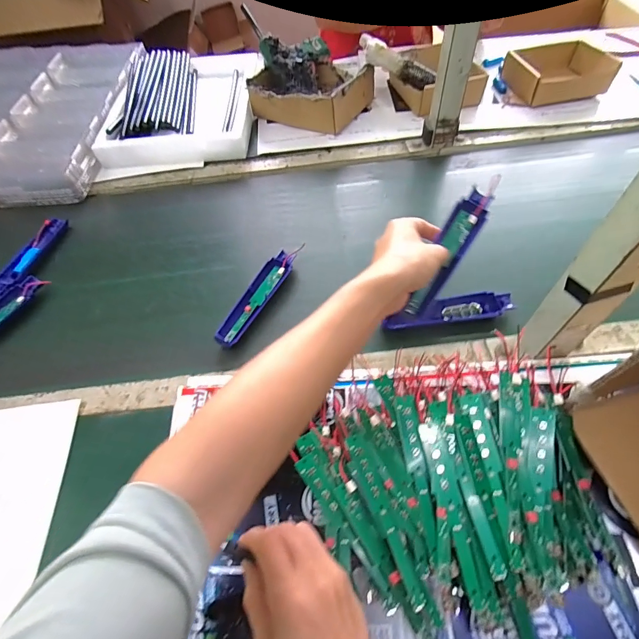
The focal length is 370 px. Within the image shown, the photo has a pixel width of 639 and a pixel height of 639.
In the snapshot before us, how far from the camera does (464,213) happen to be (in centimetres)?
42.1

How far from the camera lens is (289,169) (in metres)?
0.692

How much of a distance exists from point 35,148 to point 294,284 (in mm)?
725

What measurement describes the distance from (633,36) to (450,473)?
1158mm

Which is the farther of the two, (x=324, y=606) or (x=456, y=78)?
(x=456, y=78)

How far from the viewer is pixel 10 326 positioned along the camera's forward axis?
1.711ft

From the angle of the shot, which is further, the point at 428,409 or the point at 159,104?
the point at 159,104

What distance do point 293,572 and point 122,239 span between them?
21.88 inches

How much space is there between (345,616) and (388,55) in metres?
0.870

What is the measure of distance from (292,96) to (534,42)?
2.369 feet

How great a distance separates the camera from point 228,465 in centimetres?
21.7

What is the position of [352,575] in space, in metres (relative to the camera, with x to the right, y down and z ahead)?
(0.029, 0.226, 0.324)

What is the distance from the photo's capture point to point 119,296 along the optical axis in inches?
21.89

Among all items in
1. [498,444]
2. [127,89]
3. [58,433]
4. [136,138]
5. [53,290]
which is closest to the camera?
[498,444]

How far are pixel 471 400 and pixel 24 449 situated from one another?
0.477 m

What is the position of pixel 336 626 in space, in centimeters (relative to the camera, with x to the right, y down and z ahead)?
(1.2, 21.6, 25.8)

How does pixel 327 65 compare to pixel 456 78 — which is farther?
pixel 327 65

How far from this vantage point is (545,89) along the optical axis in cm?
85.1

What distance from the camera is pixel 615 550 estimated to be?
12.63 inches

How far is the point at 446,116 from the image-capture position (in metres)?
0.643

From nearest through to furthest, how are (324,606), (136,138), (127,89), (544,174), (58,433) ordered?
(324,606) < (58,433) < (544,174) < (136,138) < (127,89)

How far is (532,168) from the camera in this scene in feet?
2.131

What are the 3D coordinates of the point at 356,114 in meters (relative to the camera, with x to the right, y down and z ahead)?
(0.077, -0.425, 0.762)
